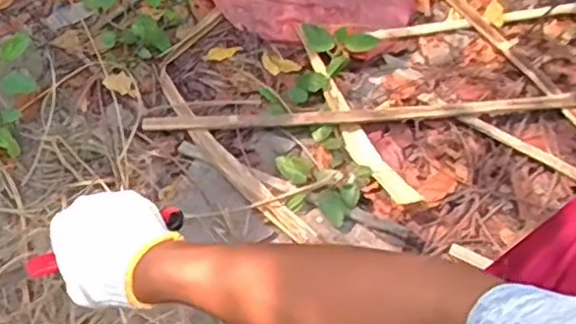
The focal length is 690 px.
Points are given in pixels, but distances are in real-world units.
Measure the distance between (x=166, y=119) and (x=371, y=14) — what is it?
0.40m

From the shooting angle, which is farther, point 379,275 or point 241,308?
point 241,308

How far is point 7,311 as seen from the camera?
79.5 cm

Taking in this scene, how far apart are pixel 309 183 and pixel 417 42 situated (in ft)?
1.18

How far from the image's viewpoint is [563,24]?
46.56 inches

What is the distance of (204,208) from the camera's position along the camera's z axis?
0.91 m

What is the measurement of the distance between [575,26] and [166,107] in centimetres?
67.3

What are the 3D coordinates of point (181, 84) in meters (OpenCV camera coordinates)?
(-0.162, -0.118, 1.040)

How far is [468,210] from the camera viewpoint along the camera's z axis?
3.213ft

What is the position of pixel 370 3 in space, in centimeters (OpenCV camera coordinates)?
(13.3, -26.3, 117.0)

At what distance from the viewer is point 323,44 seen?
3.429ft

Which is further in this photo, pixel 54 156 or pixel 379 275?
pixel 54 156

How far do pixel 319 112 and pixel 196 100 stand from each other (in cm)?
18.1

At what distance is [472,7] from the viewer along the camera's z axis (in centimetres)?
116.1

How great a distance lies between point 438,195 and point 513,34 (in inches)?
13.39

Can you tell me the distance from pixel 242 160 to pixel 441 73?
0.35 m

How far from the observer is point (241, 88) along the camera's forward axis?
3.440 ft

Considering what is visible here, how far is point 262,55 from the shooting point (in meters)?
1.09

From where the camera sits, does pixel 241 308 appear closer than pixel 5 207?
Yes

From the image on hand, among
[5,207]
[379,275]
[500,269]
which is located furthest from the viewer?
[5,207]

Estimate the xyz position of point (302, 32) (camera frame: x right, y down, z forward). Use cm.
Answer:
(2.1, -19.5, 105.2)

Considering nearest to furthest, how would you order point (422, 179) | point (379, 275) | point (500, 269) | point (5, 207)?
point (379, 275) → point (500, 269) → point (5, 207) → point (422, 179)

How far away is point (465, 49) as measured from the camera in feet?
3.73
